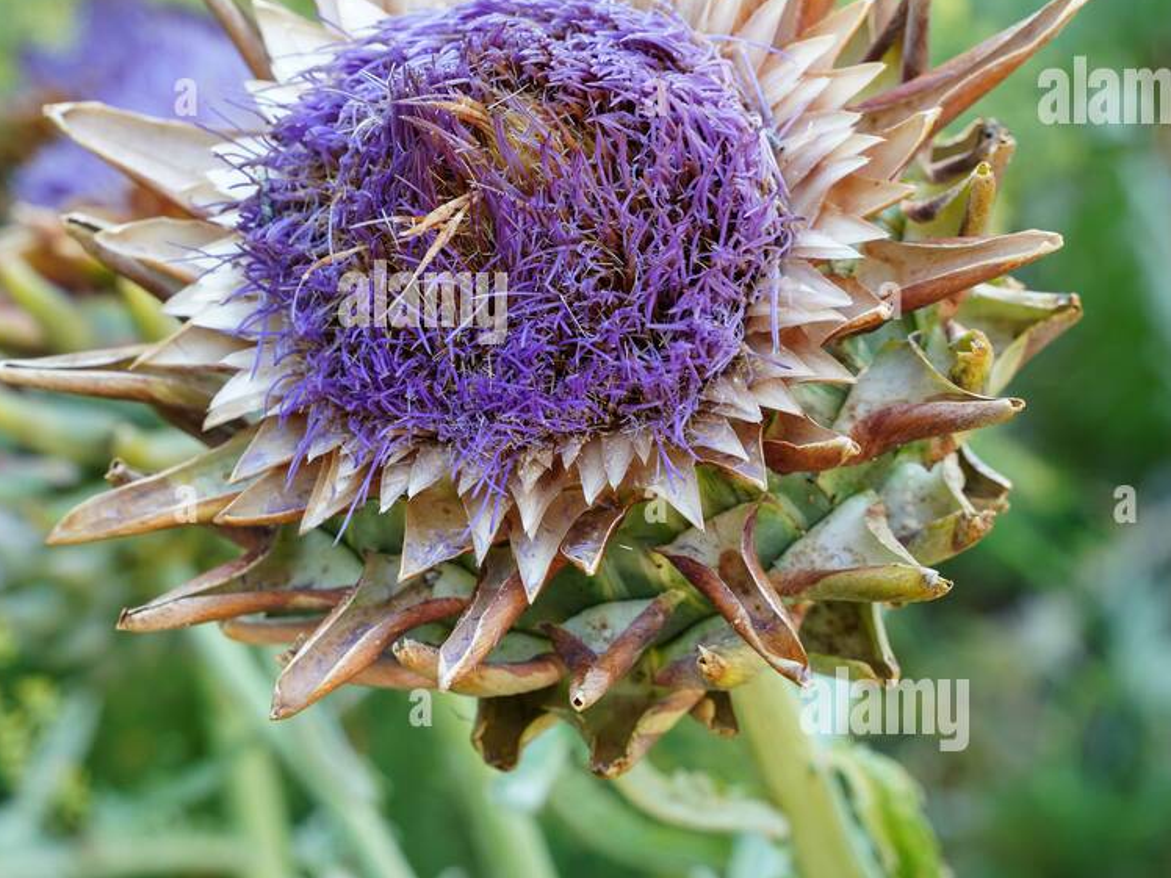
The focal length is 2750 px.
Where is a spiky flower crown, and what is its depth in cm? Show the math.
Pixel: (567, 296)
Edge pixels: (55, 532), (1080, 2)
Apparent size = √((1080 - 55)² + (532 - 2)²) = 1154 px
Physical size ≈ 14.0 cm
Distance = focal length × physical size / apparent size = 2750 × 14.0 / 1154 = 33.4 cm
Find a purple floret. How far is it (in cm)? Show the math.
Pixel: (545, 216)
Edge pixels: (257, 298), (774, 155)
Apparent size = √((774 - 257)² + (298 - 155)²) = 536 px
Physical size ≈ 6.5 cm
Distance = focal length × physical size / apparent size = 2750 × 6.5 / 536 = 33.3 cm
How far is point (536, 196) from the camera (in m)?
0.33
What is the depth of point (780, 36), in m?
0.34
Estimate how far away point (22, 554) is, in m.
0.43
